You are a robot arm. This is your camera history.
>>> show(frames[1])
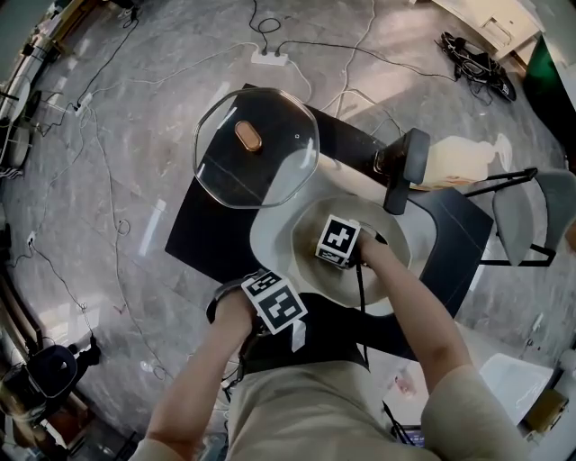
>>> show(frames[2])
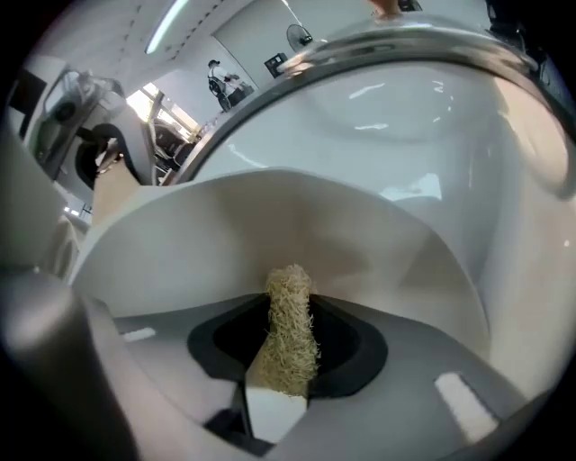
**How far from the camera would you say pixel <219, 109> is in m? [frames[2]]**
2.80 metres

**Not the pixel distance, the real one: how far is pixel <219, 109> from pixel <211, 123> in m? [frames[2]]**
0.48 metres

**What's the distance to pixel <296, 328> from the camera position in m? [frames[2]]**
0.09 metres

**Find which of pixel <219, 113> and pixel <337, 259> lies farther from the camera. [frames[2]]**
pixel <219, 113>

